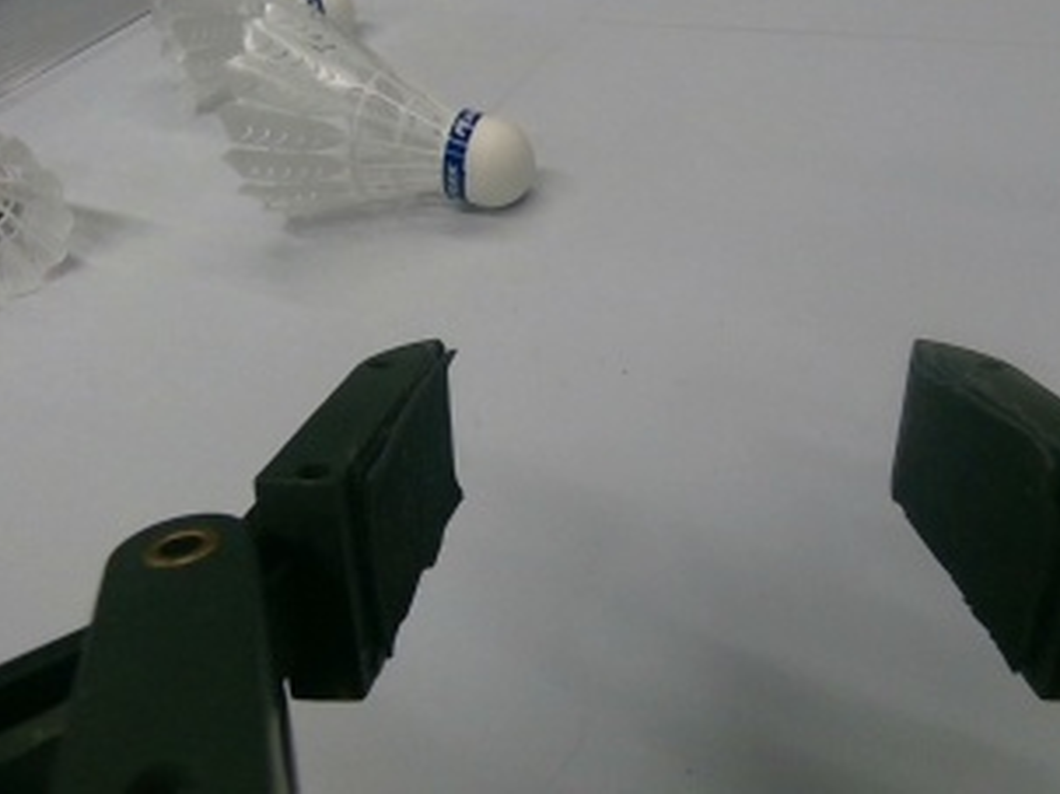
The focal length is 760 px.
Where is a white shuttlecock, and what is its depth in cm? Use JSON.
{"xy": [351, 141], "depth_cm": 21.1}
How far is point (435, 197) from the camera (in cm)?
24.1
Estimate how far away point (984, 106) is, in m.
0.233
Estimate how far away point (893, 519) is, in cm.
14.4
